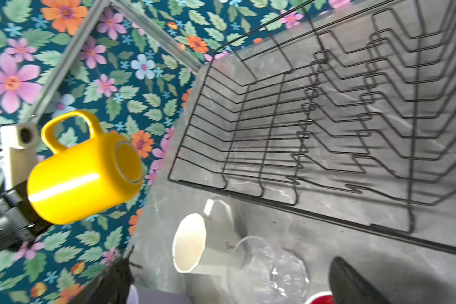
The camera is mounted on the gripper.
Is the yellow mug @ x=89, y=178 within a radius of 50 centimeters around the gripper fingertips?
yes
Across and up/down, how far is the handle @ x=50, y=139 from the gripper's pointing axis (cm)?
The alignment correction needed for the handle @ x=50, y=139 in gripper coordinates is 20.6 centimeters to the left and 2.5 centimeters down.
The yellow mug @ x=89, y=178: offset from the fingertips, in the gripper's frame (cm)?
In the end effector's own frame, reaching the yellow mug @ x=89, y=178 takes a move of 14.2 centimeters to the left, 4.7 centimeters down and 12.9 centimeters forward.
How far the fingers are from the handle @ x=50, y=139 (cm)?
The gap from the gripper tips to the handle @ x=50, y=139 is around 27.1 centimeters.
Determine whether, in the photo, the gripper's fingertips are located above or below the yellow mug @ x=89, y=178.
The gripper's fingertips appear below the yellow mug @ x=89, y=178 in the photo.
